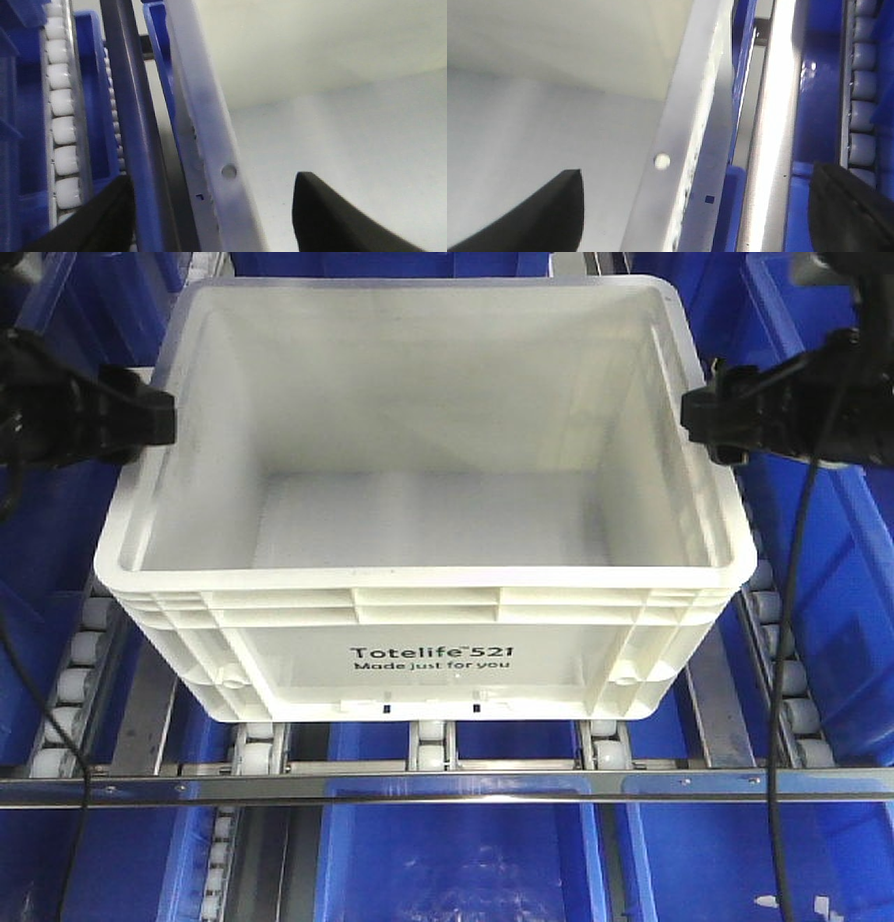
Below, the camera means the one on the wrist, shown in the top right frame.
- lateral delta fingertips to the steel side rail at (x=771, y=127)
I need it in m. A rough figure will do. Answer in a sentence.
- I need to move sideways to line up with the steel side rail at (x=771, y=127), and the move is 0.07 m to the right.
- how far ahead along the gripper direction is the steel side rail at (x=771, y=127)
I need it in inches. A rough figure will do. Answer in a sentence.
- Measured along the approach axis, the fingertips are short of the steel side rail at (x=771, y=127) by 9 in.
